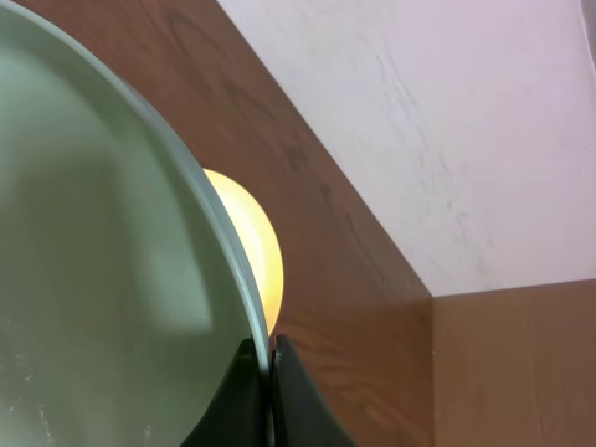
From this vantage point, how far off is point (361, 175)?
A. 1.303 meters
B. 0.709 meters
B

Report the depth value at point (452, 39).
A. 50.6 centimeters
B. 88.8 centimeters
A

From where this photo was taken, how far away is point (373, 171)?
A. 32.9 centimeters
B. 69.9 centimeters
B

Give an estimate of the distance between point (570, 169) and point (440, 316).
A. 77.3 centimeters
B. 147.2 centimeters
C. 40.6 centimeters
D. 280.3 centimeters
C

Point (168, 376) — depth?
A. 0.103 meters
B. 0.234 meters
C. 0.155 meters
A

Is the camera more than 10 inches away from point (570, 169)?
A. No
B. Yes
B

